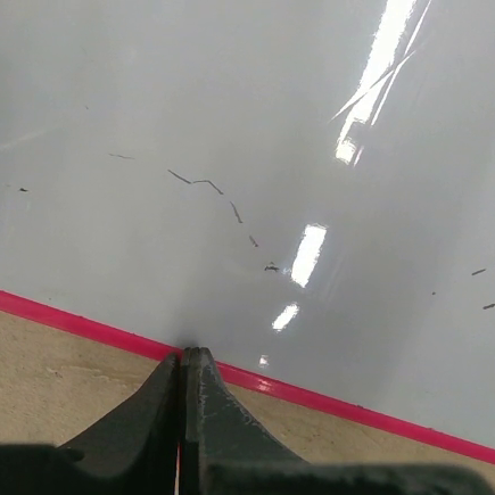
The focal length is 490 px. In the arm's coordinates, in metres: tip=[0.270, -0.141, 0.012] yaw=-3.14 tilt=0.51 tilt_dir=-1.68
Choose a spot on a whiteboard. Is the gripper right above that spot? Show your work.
Whiteboard: pixel (353, 190)
Where the gripper would land: (188, 349)
Offset right in the image ≈ 0.047 m
Offset up in the image ≈ 0.050 m
Image right, in the arm's axes = (cos(yaw), sin(yaw)) = (cos(-3.14), sin(-3.14)) = (-1.000, -0.002)
Image up, in the arm's axes = (-sin(yaw), cos(yaw)) = (0.002, -1.000)
Move = offset right * image right + offset up * image up = 0.047 * (-1.000, -0.002) + 0.050 * (0.002, -1.000) = (-0.047, -0.050) m
Goal = tip + move = (0.270, -0.141) + (-0.047, -0.050) = (0.223, -0.191) m
Length of the move = sqrt((-0.047)^2 + (-0.050)^2) = 0.069 m
Lined up (within 0.02 m)? 0.069 >= 0.02, so no
